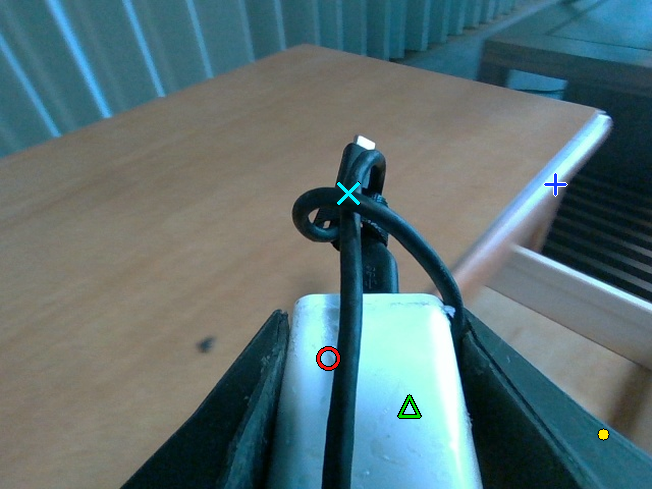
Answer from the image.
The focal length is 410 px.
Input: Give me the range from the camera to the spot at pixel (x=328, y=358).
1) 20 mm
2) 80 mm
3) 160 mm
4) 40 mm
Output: 2
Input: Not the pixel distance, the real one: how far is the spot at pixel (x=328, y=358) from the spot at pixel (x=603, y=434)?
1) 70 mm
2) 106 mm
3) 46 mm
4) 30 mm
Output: 3
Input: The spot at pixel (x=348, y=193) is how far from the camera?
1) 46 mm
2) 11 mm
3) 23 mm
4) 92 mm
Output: 4
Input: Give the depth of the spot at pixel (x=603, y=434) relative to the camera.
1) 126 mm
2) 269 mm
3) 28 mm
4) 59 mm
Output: 4
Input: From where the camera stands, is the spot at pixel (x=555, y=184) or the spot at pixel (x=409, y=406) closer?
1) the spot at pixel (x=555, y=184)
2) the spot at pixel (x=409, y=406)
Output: 2
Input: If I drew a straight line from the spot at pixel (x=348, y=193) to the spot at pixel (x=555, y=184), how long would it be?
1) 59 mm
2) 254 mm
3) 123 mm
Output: 2
